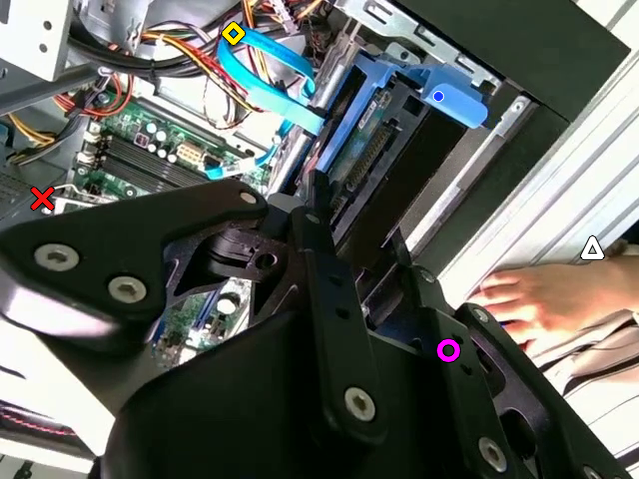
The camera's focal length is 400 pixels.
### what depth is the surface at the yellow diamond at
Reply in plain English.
It's about 18.7 cm away.

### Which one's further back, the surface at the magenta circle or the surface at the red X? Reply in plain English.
The farther one is the surface at the red X.

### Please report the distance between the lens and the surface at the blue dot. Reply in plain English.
Its depth is about 10.7 cm.

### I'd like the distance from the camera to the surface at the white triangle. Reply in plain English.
That's 43.0 cm.

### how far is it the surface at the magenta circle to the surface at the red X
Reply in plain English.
Straight line: 36.4 cm.

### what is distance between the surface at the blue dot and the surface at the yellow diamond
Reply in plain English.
Straight line: 12.4 cm.

